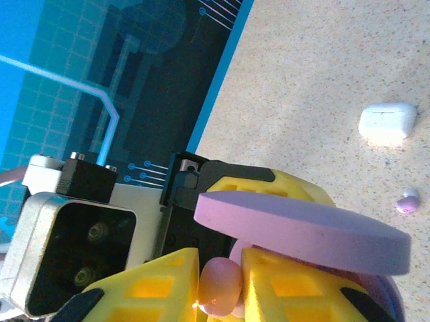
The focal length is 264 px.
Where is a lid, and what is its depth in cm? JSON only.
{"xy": [302, 225], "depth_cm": 5.8}
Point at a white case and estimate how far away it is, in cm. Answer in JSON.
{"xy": [386, 122], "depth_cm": 31.0}
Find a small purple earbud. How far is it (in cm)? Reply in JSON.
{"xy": [408, 202], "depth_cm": 28.1}
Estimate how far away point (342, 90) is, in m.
0.39
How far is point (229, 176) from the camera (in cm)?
12.2
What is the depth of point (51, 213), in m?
0.09
